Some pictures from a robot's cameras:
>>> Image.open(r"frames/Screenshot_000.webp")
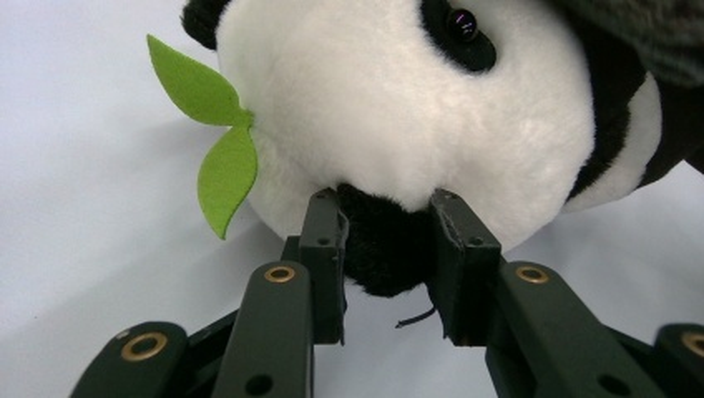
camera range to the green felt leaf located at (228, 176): 9.9 centimeters
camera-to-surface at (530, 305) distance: 6.1 centimeters
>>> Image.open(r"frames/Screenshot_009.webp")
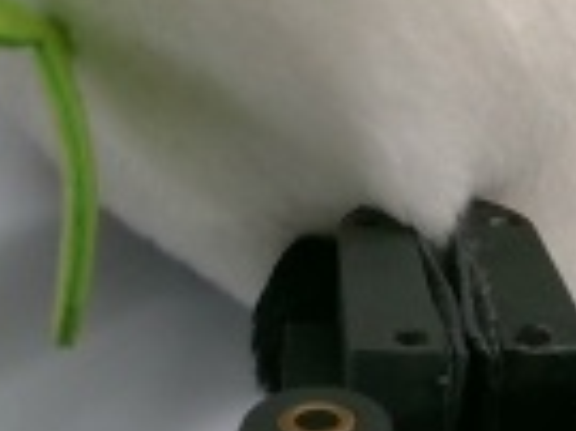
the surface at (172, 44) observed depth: 11.6 centimeters
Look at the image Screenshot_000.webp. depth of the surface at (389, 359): 14.5 centimeters
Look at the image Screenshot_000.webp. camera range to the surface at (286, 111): 11.5 centimeters
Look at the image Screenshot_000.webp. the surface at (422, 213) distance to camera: 9.7 centimeters
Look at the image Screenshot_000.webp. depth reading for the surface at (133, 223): 13.6 centimeters
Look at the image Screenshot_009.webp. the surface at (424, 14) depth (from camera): 10.9 centimeters
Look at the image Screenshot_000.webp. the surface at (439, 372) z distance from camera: 15.0 centimeters
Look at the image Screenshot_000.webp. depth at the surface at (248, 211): 15.7 centimeters
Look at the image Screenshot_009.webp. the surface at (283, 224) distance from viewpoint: 11.2 centimeters
